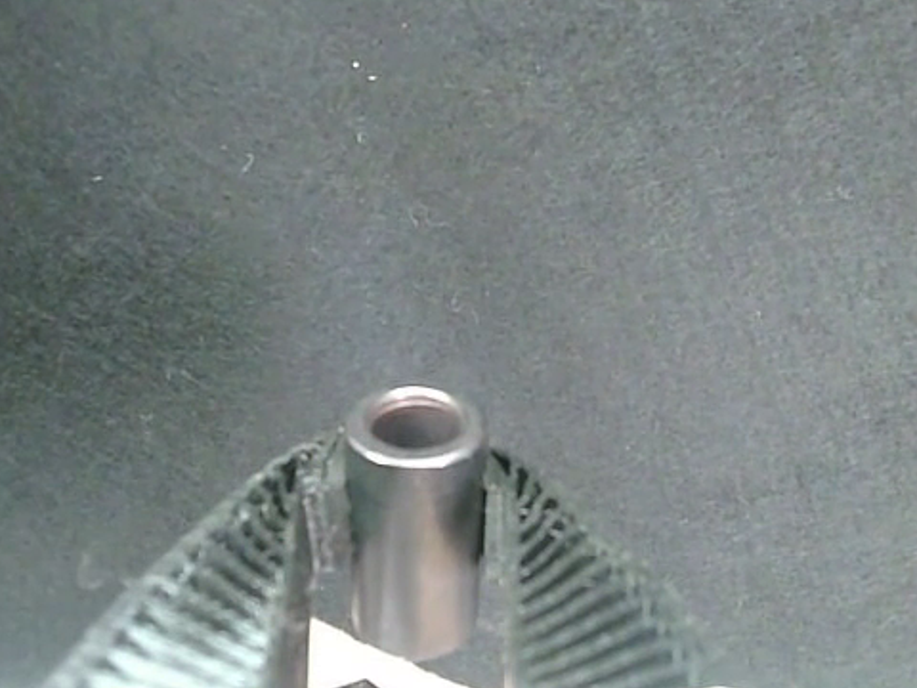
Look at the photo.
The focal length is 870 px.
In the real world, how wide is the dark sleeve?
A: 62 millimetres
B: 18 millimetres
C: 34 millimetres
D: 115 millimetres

B

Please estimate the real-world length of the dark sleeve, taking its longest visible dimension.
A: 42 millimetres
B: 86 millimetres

A

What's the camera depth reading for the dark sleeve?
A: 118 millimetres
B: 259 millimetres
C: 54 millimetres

A

